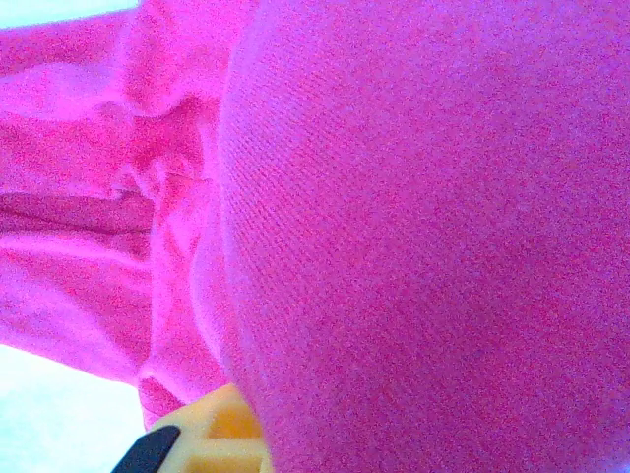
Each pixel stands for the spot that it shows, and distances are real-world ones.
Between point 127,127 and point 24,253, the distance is 4.4 inches.
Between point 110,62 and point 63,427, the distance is 10.2 inches.
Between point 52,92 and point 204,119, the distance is 3.5 inches.
